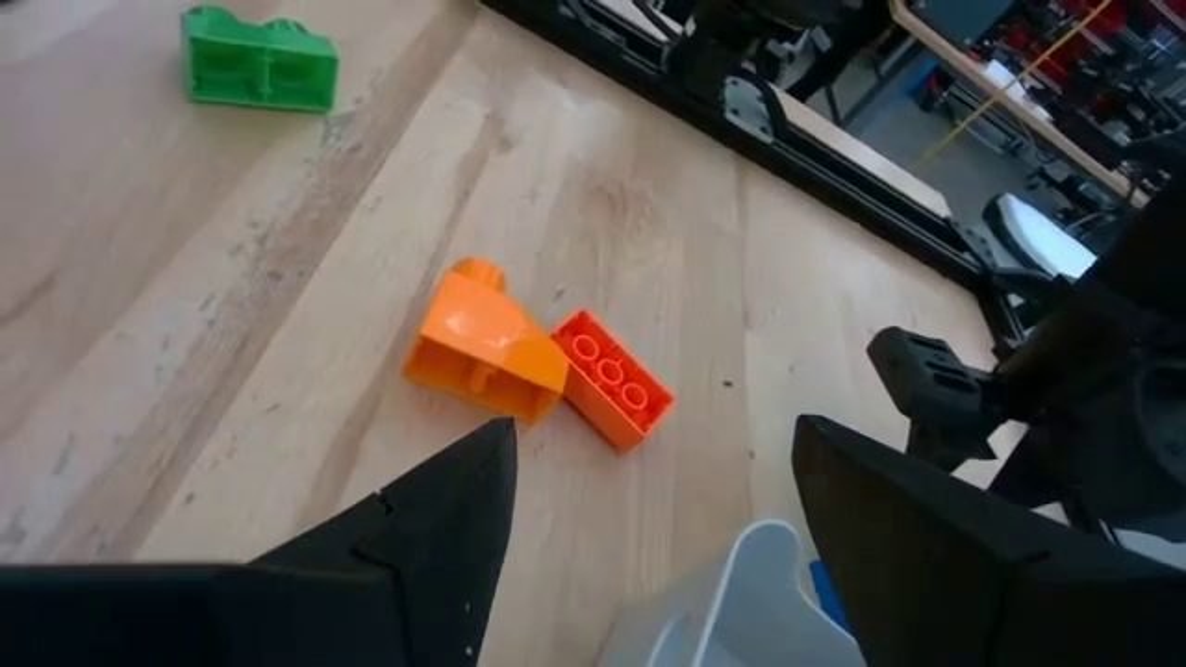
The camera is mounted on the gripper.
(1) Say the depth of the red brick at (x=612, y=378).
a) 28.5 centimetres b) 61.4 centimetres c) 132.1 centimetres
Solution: a)
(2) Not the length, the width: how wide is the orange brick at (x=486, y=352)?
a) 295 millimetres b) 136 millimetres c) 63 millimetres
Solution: c)
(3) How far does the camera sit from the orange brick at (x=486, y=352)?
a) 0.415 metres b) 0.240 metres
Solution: b)
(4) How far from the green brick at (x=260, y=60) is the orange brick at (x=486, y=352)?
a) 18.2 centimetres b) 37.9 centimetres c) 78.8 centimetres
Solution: a)
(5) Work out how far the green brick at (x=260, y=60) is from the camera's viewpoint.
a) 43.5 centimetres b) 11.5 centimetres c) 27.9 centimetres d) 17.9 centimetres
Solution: c)
